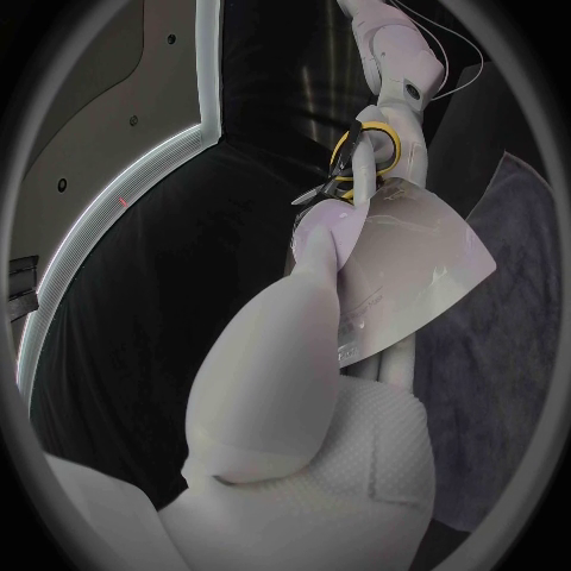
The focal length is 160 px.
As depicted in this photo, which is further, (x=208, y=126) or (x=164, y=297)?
(x=208, y=126)

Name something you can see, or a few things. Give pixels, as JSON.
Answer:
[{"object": "mat", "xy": [519, 322]}, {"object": "scissors", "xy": [345, 151]}, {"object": "packet", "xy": [409, 268]}]

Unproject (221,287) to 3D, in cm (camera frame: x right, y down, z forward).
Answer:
(-32.4, 0.0, 77.6)

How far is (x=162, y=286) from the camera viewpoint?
73.0cm

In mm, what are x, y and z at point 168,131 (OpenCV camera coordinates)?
(-1041, -1103, 937)

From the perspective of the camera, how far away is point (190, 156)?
1264 mm

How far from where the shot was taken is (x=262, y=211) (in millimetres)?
1022

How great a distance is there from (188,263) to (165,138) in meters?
1.091

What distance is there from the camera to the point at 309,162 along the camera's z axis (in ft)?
3.718

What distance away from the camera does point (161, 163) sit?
1.036 m

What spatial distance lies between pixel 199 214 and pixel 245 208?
1.067 ft

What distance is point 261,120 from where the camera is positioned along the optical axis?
1.095 metres

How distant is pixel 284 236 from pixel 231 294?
418 millimetres

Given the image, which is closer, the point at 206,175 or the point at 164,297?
the point at 164,297

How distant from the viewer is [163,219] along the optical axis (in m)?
0.922

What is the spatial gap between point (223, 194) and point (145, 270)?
0.680 metres

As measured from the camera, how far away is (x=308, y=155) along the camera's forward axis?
3.609 feet
